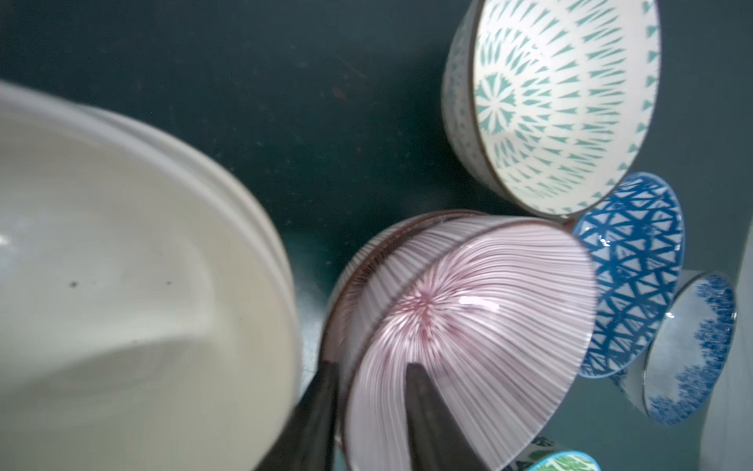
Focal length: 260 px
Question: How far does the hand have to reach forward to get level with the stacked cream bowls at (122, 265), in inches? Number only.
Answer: 1.2

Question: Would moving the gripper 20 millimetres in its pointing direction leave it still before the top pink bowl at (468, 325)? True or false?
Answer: True.

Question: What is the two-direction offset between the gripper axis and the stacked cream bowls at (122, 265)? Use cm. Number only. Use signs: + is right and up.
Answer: (-10.7, 2.5)

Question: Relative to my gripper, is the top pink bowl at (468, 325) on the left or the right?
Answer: right

